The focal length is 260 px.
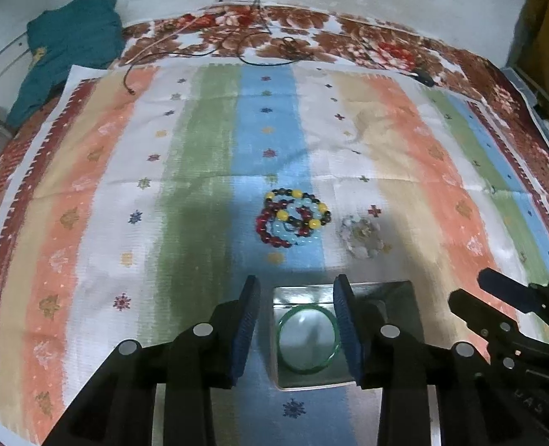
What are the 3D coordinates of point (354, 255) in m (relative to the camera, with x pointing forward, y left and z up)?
(0.308, -0.099, -0.041)

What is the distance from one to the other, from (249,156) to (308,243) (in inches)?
6.51

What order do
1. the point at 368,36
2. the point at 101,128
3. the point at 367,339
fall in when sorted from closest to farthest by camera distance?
the point at 367,339, the point at 101,128, the point at 368,36

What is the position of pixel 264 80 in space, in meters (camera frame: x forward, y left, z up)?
(0.505, 0.028, 0.313)

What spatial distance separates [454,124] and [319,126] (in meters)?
0.398

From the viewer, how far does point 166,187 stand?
0.341 metres

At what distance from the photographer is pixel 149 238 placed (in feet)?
0.974

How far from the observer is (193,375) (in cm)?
6.3

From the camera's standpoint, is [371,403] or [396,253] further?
[396,253]

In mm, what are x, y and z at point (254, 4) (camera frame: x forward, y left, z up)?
(654, 90, 760)

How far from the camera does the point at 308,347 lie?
24.6 cm

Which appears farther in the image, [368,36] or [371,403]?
[368,36]

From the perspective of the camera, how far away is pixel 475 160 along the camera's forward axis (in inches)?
17.55

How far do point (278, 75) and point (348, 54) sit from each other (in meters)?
0.283

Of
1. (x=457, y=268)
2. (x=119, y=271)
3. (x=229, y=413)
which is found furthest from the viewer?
(x=457, y=268)

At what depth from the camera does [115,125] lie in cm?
41.0

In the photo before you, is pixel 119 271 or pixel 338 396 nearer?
pixel 338 396

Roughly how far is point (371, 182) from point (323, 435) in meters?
0.345

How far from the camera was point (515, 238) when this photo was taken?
33.6cm

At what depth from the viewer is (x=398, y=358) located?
6.3 centimetres

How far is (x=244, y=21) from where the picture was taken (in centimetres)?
66.4

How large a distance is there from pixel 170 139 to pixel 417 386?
0.445 metres

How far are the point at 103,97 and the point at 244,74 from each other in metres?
0.351
